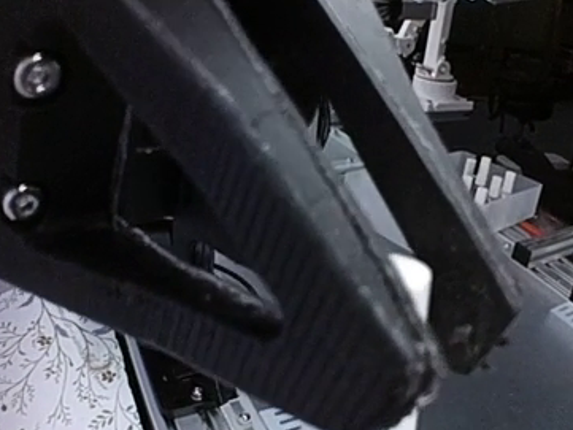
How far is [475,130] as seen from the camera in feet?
4.28

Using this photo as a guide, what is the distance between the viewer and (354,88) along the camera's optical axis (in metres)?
0.08

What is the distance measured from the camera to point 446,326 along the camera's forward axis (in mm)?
76

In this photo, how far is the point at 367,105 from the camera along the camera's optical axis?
0.08m

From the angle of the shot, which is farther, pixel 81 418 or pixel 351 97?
pixel 81 418

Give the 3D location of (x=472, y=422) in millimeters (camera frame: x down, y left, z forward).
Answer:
(185, -161, 434)

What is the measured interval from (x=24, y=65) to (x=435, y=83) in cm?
127.7

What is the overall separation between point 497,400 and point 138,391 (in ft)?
1.09

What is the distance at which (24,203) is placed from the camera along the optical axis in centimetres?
7.7

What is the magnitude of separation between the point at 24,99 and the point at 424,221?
60 millimetres

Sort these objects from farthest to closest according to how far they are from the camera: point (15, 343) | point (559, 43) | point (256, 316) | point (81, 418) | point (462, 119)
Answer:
point (559, 43) > point (462, 119) > point (15, 343) > point (81, 418) > point (256, 316)

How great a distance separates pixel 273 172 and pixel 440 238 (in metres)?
0.03

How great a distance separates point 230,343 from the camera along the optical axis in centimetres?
6.3

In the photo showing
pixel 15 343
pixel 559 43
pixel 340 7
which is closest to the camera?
pixel 340 7

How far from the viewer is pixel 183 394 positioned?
0.45 meters

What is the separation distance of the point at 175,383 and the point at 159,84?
0.44m

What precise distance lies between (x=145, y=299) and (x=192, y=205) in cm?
5.0

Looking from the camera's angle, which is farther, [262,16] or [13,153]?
[262,16]

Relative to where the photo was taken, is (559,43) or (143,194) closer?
(143,194)

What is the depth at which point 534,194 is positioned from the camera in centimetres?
78.2

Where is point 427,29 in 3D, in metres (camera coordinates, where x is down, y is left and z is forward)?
(-0.443, -0.326, 1.200)

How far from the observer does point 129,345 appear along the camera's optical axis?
1.691 feet

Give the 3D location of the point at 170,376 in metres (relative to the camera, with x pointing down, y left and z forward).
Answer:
(0.142, 0.105, 0.459)
